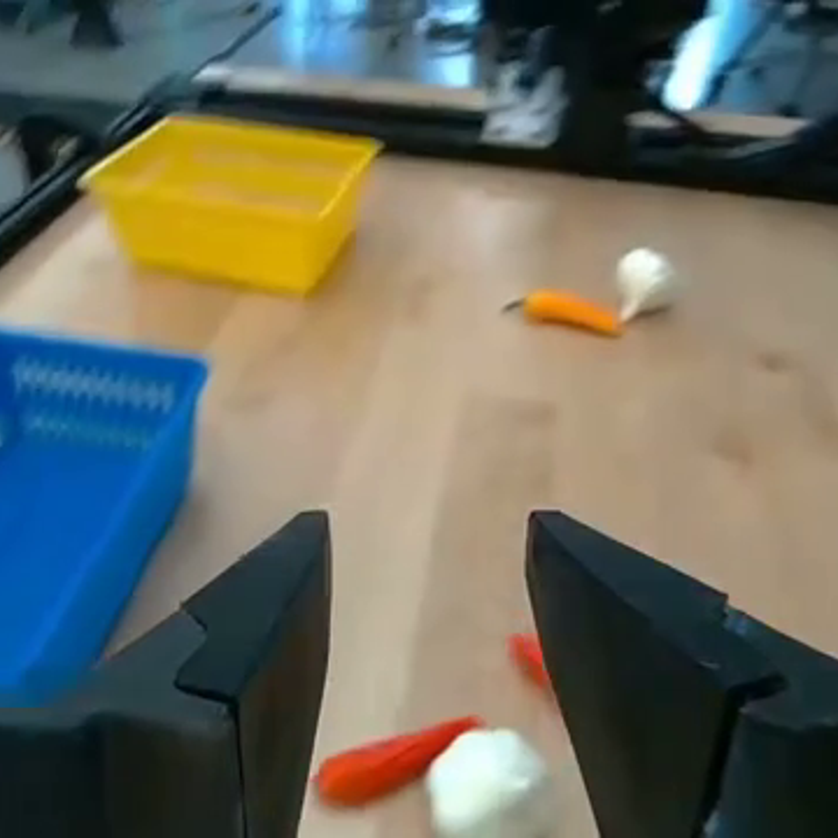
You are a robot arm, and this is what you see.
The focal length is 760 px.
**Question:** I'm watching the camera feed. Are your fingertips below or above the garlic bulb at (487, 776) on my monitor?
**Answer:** The fingertips appear above the garlic bulb at (487, 776) in the 2D image.

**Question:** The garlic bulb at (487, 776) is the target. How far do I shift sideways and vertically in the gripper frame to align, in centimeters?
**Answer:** Move 2.6 cm right and 11.4 cm down.

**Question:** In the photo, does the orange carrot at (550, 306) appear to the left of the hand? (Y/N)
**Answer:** N

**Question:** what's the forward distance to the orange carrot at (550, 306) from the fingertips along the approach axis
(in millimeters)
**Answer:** 332 mm from the fingertips.

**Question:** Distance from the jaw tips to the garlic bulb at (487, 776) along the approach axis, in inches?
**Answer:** About 2.9 in.

